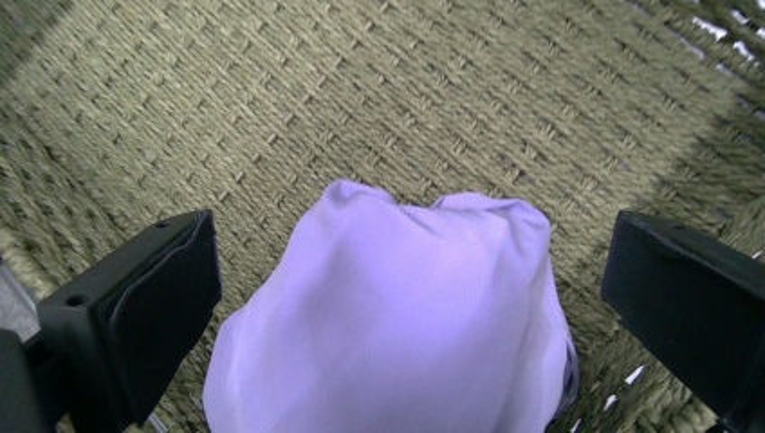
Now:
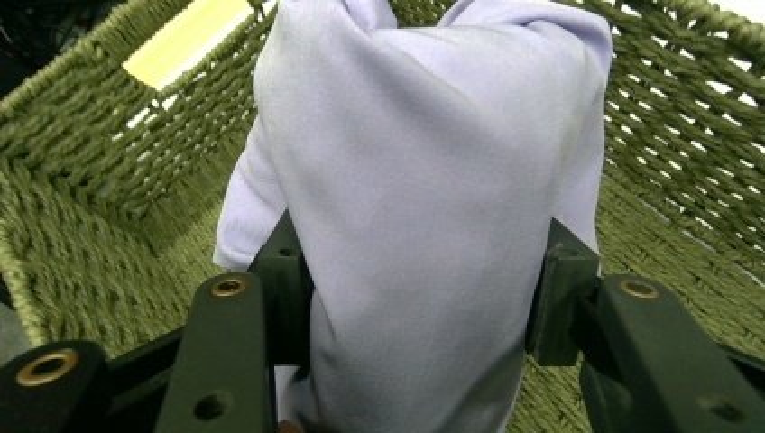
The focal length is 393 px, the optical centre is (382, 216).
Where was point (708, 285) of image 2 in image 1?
[634, 53]
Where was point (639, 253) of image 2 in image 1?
[565, 25]
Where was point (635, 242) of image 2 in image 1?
[561, 12]
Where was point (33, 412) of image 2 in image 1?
on the gripper
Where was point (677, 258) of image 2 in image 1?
[605, 26]
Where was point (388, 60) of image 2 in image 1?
moved
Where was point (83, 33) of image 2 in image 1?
out of view
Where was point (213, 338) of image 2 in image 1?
on the gripper
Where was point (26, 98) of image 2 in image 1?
out of view
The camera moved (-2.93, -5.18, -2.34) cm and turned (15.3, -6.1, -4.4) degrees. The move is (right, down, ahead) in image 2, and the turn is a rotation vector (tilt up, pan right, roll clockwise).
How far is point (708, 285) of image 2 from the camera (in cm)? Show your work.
In image 1: (634, 53)
Lens distortion: small
Without the rotation = (634, 53) rotated by (-15.3, 6.1, 4.4) degrees = (686, 179)
Disparity in y = 179 - 285 = -106 px
Pixels from centre = 179 - 216 = -37 px
Depth = (focal length * move down - pixels from centre * move ahead) / disparity = (393 * (-5.18) - (-37) * (-2.34)) / (-106) = (-2035.74 - 86.58) / (-106) = -2122.32 / (-106) = 20.0 cm
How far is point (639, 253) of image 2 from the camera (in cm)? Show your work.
In image 1: (565, 25)
Lens distortion: small
Without the rotation = (565, 25) rotated by (-15.3, 6.1, 4.4) degrees = (611, 151)
Disparity in y = 151 - 253 = -102 px
Pixels from centre = 151 - 216 = -65 px
Depth = (focal length * move down - pixels from centre * move ahead) / disparity = (393 * (-5.18) - (-65) * (-2.34)) / (-102) = (-2035.74 - 152.1) / (-102) = -2187.84 / (-102) = 21.4 cm
